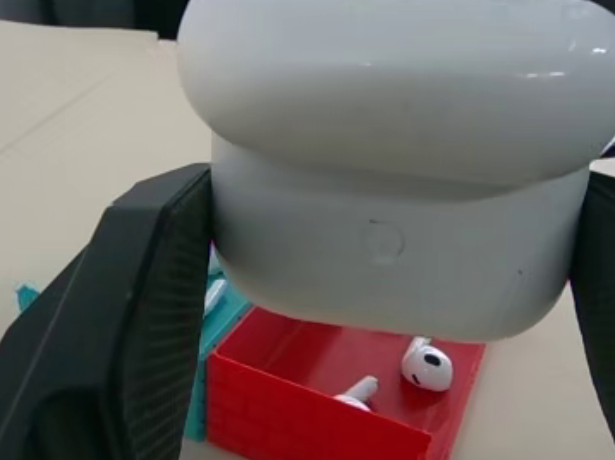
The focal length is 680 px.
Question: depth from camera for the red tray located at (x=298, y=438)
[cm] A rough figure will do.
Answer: The red tray located at (x=298, y=438) is at a depth of 22 centimetres.

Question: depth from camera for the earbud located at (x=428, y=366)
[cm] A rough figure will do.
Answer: The earbud located at (x=428, y=366) is at a depth of 27 centimetres.

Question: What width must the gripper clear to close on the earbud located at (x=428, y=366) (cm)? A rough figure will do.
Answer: Edge to edge, the earbud located at (x=428, y=366) spans 2 centimetres.

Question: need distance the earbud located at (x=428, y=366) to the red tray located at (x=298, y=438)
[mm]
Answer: From the earbud located at (x=428, y=366) to the red tray located at (x=298, y=438) it is 74 millimetres.

